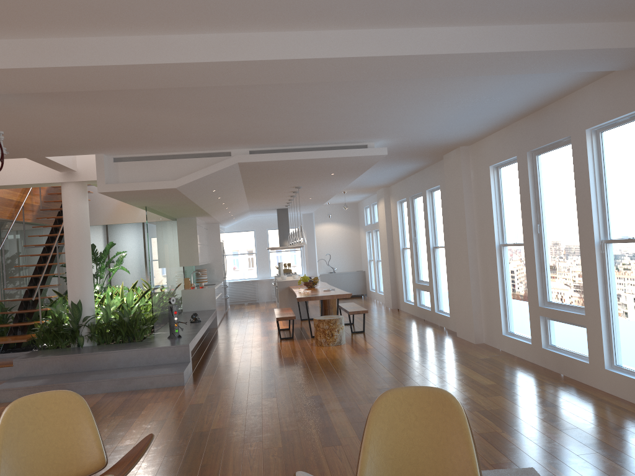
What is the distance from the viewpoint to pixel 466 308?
25.4 feet

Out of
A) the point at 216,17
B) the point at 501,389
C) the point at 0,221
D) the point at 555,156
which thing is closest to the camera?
the point at 216,17

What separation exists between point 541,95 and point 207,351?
5854 millimetres

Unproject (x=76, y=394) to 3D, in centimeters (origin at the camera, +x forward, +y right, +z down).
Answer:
(317, -139, 90)

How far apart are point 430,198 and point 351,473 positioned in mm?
6691

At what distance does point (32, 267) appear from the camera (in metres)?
9.89

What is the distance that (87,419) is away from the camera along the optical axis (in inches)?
122

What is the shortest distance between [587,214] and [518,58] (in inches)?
75.8

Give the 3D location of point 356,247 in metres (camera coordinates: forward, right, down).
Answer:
(16.10, 1.13, 0.28)

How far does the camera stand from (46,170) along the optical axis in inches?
288

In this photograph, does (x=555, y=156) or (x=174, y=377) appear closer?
(x=555, y=156)

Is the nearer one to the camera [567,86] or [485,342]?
[567,86]

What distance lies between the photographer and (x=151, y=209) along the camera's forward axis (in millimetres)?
8614

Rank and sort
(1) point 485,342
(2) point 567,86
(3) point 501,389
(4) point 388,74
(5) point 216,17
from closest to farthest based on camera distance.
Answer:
(5) point 216,17 → (4) point 388,74 → (2) point 567,86 → (3) point 501,389 → (1) point 485,342

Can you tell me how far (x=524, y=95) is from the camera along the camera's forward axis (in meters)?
5.01

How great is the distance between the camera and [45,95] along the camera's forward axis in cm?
403

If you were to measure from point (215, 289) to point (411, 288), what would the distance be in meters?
4.01

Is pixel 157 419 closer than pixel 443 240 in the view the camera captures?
Yes

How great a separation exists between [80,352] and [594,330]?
18.9 ft

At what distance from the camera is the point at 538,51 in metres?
3.60

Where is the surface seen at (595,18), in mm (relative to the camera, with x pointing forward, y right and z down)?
(3544, 1788, -1417)

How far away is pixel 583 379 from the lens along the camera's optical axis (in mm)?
5183

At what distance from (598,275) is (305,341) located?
487cm
